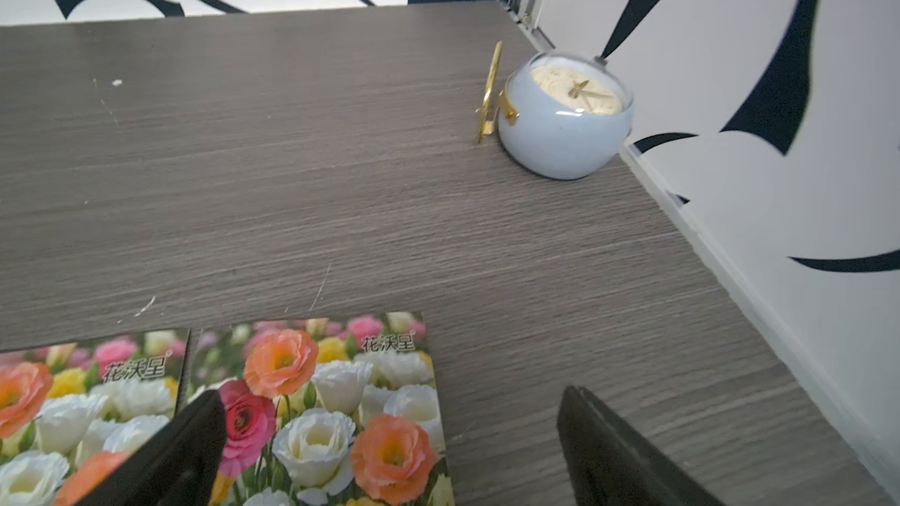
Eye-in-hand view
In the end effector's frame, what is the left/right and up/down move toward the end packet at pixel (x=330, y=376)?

3.5 centimeters to the left, then 5.6 centimeters down

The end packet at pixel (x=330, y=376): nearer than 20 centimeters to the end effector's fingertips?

Yes

